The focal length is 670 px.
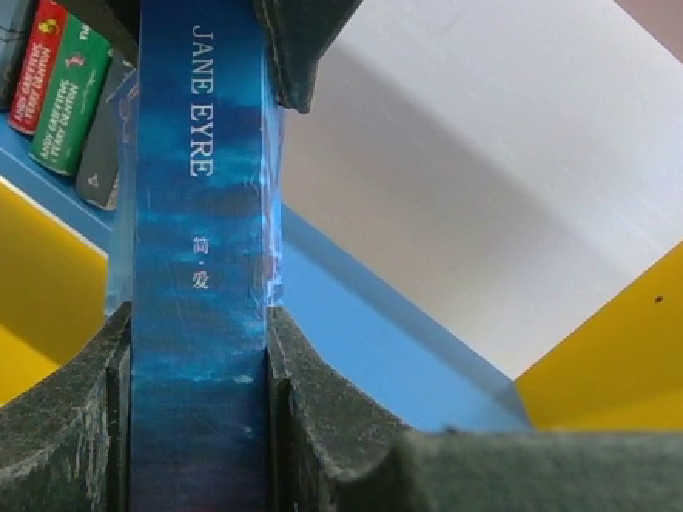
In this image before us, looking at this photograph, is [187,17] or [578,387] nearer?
[187,17]

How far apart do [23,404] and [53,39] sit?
0.26 m

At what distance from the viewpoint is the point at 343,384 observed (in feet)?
0.32

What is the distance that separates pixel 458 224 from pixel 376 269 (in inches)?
3.35

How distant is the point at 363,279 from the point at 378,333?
0.220 ft

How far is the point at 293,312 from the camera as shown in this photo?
38.5 centimetres

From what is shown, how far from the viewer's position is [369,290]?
1.654 ft

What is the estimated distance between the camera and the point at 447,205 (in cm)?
62.6

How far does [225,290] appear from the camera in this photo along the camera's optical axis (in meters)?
0.12

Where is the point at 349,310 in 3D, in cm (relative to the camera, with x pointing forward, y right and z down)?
(44.8, 0.3, 3.6)

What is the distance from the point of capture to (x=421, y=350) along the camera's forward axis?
0.49 m

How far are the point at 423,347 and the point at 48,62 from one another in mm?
317

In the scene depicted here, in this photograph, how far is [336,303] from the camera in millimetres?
443

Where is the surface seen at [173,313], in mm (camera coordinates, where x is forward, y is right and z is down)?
(113, -29, 10)

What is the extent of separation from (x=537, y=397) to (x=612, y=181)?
0.20m

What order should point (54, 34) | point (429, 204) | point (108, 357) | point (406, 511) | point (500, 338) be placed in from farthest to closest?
point (500, 338)
point (429, 204)
point (54, 34)
point (108, 357)
point (406, 511)

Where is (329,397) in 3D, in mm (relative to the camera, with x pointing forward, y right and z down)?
(93, -2, 19)

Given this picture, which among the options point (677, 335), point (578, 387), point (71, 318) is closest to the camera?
point (71, 318)

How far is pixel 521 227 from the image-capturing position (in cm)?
63.7

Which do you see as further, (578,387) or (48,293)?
(578,387)

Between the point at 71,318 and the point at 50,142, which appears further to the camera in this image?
the point at 71,318

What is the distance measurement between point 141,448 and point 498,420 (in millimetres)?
418

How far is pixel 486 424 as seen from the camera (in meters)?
0.47
